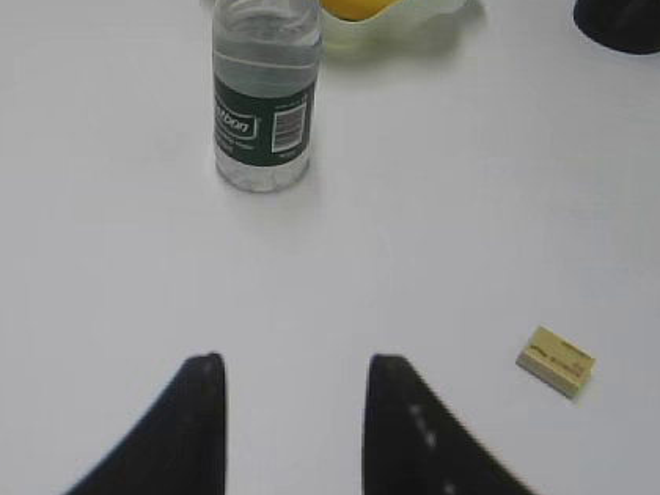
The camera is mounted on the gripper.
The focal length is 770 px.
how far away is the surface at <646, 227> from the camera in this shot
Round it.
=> Estimated at 48cm.
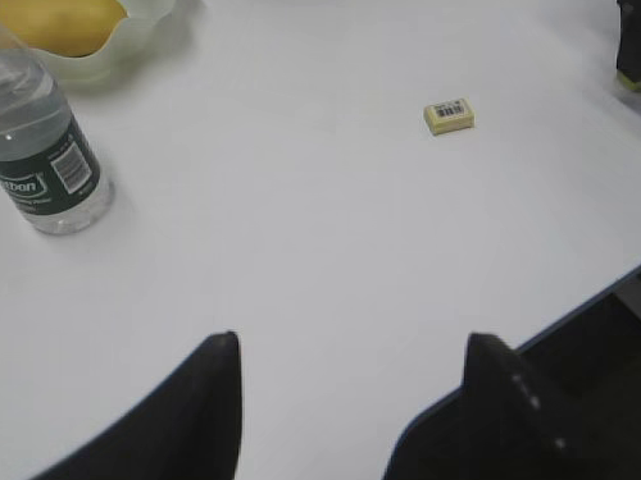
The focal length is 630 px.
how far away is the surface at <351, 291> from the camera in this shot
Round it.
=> Estimated at 39cm.
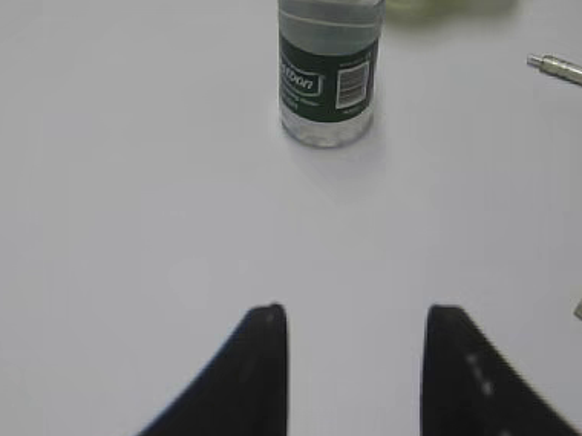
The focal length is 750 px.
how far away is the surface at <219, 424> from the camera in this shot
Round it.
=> Estimated at 9cm.
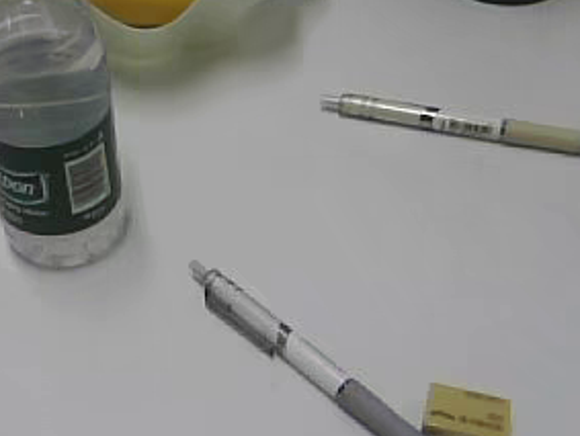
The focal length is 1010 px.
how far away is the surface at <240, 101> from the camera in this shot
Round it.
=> Estimated at 55cm.
